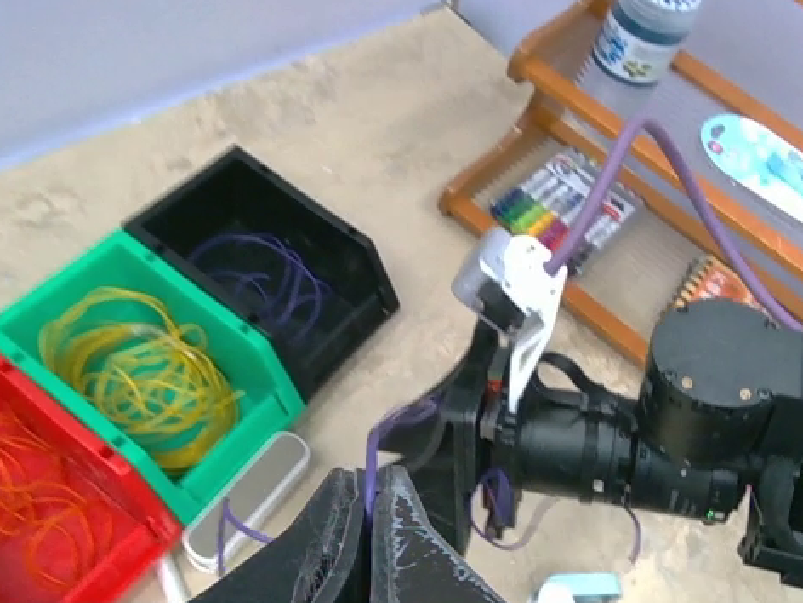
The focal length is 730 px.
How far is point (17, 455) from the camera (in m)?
0.501
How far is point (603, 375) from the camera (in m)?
0.641
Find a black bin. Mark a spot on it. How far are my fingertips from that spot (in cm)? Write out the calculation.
Where the fingertips would meet: pixel (372, 483), depth: about 14.8 cm
Black bin: pixel (276, 258), depth: about 61.9 cm
Forward = object depth - fingertip depth = 61.9 - 14.8 = 47.1 cm
Right of the fingertips: about -10.6 cm
Down from the fingertips: about -11.1 cm
Straight-line distance = sqrt(forward^2 + right^2 + down^2) = sqrt(47.1^2 + (-10.6)^2 + (-11.1)^2) = 49.5 cm
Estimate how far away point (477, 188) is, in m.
0.696
